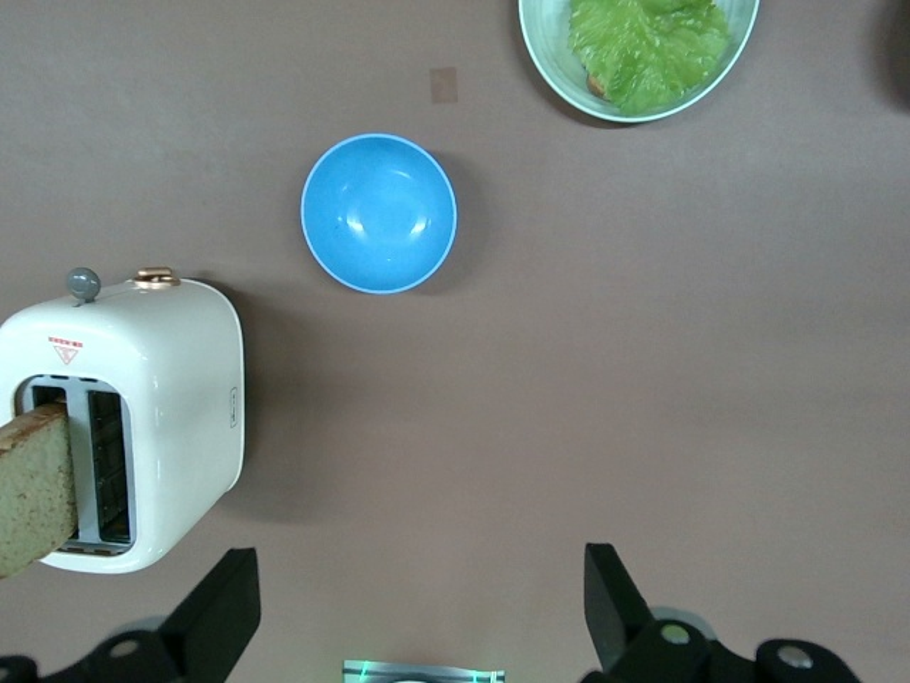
- To push the toaster away from the gripper, which side of it should your hand go on, right or left, as seen from the camera?
1) left
2) right
- 2
- When laying out callouts, which side of the toaster, right or left, is farther from the gripper?
1) left
2) right
- 1
